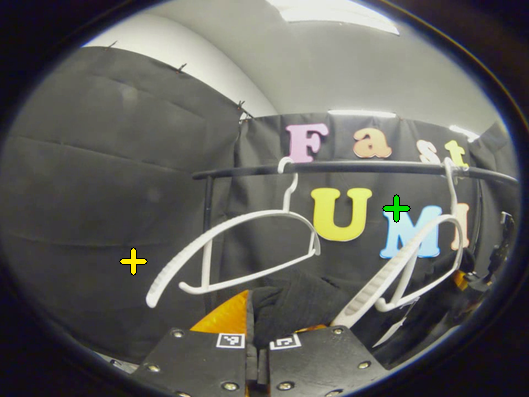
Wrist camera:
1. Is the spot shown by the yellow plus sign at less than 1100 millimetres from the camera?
Yep
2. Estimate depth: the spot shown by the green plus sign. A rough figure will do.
736 millimetres
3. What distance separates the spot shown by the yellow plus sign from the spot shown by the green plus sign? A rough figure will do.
1288 millimetres
